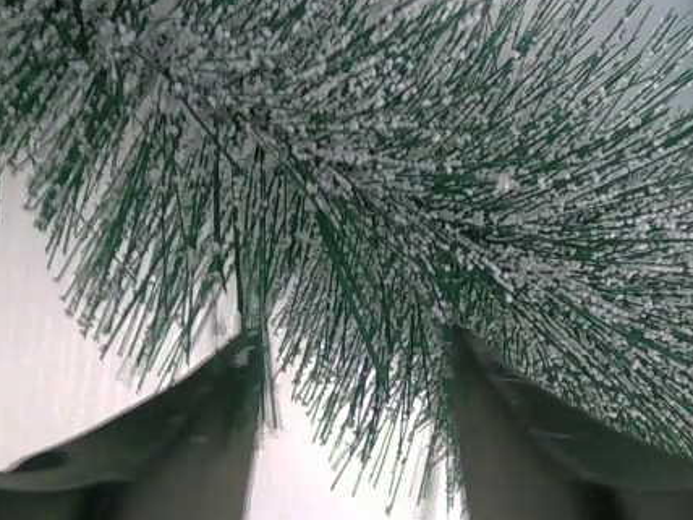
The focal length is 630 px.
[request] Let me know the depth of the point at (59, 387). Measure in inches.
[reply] 8.0 in
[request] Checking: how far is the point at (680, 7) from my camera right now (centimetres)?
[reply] 23.8 cm
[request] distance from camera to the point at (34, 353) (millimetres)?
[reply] 199 mm
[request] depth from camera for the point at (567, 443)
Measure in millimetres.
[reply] 81 mm
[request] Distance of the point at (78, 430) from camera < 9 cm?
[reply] no
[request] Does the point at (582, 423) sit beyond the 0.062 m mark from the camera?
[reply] yes
